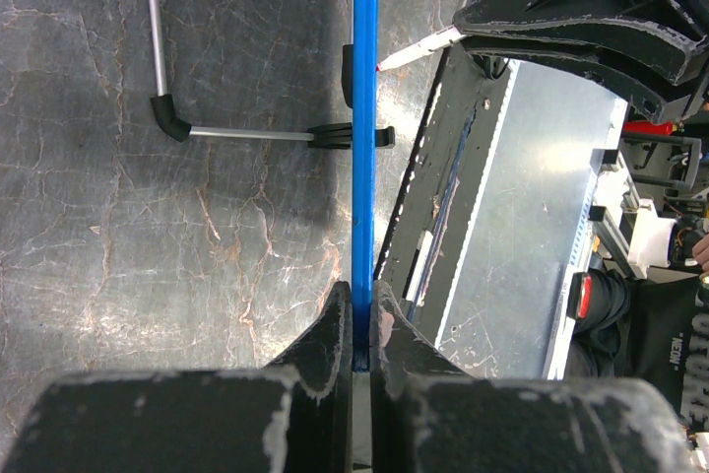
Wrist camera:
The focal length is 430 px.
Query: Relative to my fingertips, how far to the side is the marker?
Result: right 0.049 m
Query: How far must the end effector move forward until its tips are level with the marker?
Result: 0.168 m
